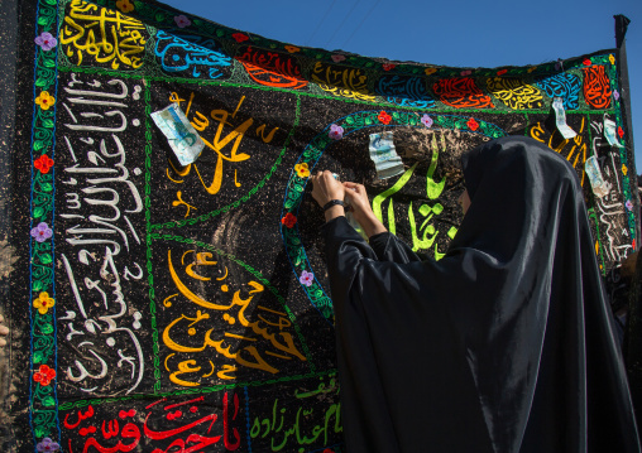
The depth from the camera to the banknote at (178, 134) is 1.65 m.
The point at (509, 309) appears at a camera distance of 1.34 m.
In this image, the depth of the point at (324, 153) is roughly 1.83 m.
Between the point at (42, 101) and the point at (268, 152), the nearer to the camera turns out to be the point at (42, 101).
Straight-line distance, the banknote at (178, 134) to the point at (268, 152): 0.23 m.
